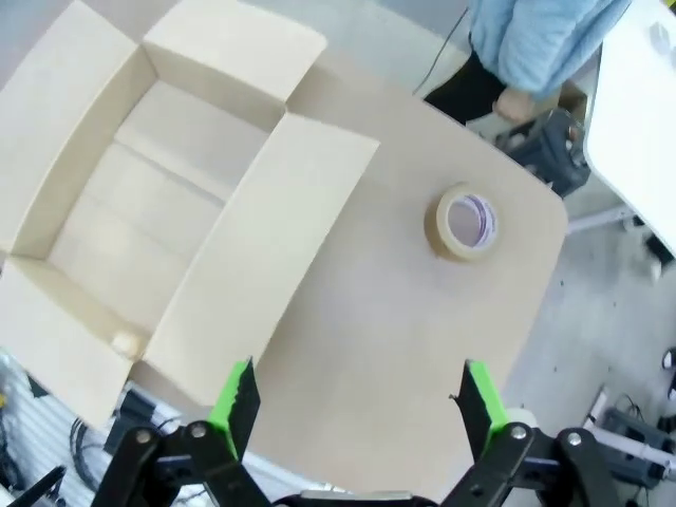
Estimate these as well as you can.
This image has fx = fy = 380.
more distant of the point at x=385, y=75 / the point at x=101, y=29 = The point at x=385, y=75.
distance to the point at x=653, y=257 minus distance to the point at x=33, y=292 = 51.0 inches.
the point at x=336, y=245 distance from lens = 20.7 inches.
